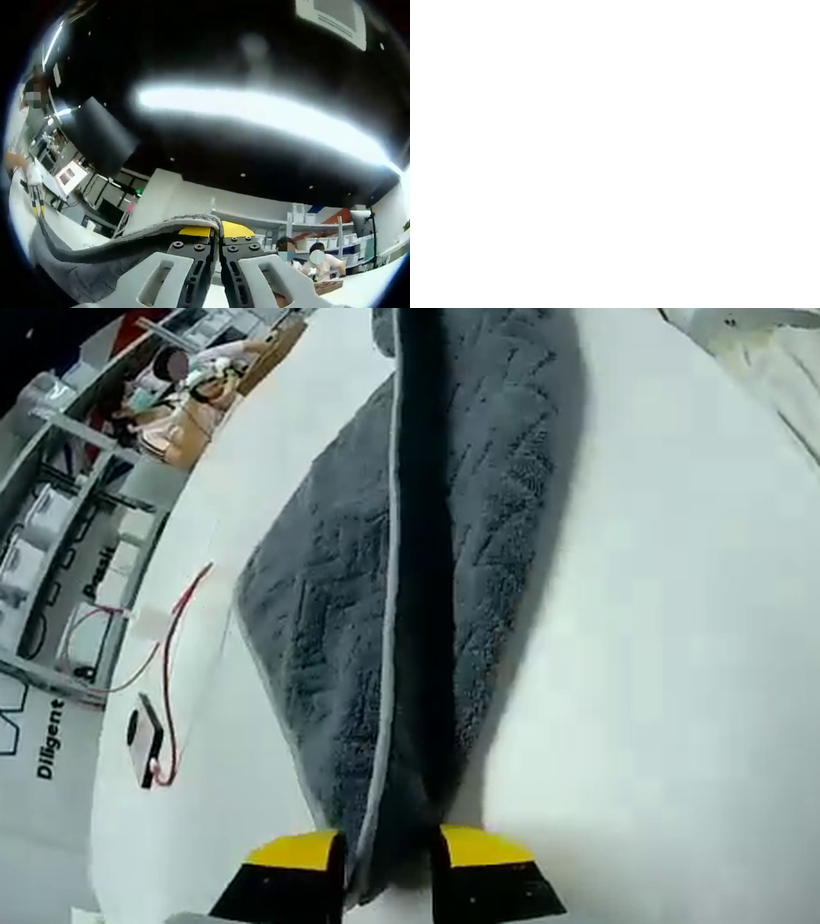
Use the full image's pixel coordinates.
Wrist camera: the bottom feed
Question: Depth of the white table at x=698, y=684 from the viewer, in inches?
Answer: 3.6 inches

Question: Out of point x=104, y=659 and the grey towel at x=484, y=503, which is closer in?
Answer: The grey towel at x=484, y=503

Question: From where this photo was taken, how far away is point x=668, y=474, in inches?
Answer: 4.8 inches

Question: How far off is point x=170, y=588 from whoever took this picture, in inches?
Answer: 22.0 inches

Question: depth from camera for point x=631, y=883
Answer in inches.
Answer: 3.0 inches

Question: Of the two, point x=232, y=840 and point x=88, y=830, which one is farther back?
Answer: Point x=88, y=830

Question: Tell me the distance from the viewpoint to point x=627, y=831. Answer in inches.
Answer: 3.4 inches

